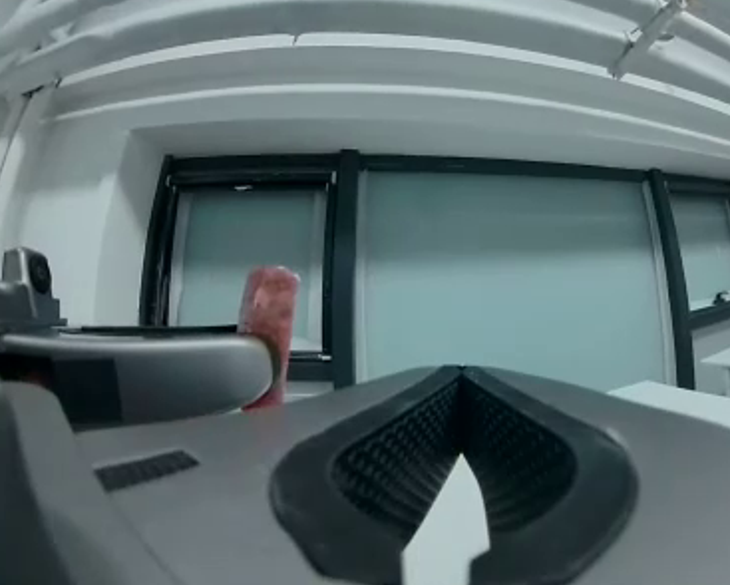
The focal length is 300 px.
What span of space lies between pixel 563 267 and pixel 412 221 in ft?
2.42

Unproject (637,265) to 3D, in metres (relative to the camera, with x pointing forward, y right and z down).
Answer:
(1.123, 1.357, -0.070)

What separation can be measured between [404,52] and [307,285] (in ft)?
3.28

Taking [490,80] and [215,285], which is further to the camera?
[215,285]

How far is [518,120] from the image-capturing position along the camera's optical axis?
904mm

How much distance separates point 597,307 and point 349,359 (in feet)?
3.73

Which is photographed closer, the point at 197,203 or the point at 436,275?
the point at 436,275

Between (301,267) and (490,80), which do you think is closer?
(490,80)

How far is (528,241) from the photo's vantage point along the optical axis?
1.20m

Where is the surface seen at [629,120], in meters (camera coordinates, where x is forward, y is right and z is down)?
(0.844, 1.153, -0.738)

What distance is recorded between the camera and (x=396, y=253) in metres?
1.27

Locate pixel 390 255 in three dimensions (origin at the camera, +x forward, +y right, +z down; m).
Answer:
(1.274, 0.106, -0.153)

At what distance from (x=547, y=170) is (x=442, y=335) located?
0.93 meters

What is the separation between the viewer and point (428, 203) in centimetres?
126.1

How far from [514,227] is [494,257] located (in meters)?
0.17

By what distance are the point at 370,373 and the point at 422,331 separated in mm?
271

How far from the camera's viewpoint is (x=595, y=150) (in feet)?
3.15

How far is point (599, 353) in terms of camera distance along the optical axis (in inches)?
45.17

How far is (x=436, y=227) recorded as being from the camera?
1.25m

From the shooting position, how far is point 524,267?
1.20 m

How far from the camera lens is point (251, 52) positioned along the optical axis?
3.043 ft
